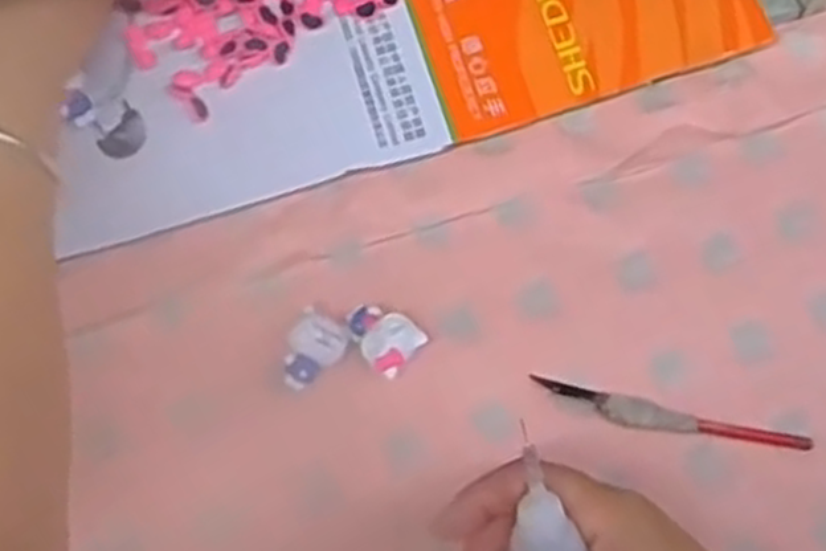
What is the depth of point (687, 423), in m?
0.440
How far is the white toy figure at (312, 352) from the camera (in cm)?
43.7
